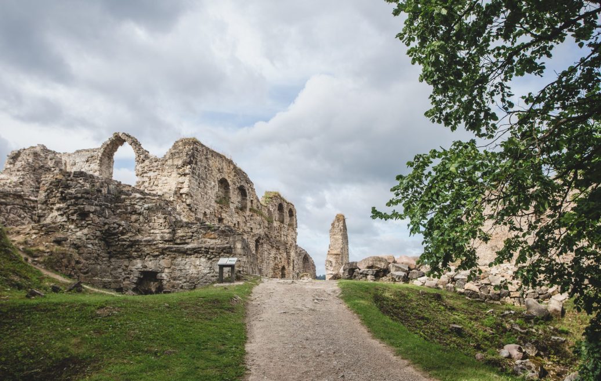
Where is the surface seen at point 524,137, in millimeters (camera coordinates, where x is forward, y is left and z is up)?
(7375, -4275, 1015)

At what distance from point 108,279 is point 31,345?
8.25m

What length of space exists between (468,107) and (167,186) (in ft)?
65.9

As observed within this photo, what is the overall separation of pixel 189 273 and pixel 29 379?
915 centimetres

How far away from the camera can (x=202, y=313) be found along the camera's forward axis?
11188 millimetres

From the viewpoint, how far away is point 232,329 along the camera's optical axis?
1068 cm

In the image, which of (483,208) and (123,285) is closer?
(483,208)

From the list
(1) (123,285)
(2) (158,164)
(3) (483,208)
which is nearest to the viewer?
(3) (483,208)

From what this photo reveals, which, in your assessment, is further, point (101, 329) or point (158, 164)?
point (158, 164)

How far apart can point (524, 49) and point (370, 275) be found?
13772mm

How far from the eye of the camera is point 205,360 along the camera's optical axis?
27.6ft

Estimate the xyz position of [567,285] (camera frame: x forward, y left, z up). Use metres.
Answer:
(7.09, -4.91, -1.74)

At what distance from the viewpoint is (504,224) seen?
7.16m

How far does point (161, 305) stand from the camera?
11023 mm

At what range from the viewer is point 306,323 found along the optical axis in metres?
11.8

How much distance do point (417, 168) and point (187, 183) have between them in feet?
60.8

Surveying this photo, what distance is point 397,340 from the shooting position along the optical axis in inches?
425

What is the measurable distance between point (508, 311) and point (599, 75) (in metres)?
10.0

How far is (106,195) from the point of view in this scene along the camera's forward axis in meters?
16.8

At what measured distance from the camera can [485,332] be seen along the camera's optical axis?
41.2 feet

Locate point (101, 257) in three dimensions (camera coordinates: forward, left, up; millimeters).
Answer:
(15680, 8098, -2723)

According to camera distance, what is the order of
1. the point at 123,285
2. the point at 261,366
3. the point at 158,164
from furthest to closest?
the point at 158,164 > the point at 123,285 > the point at 261,366
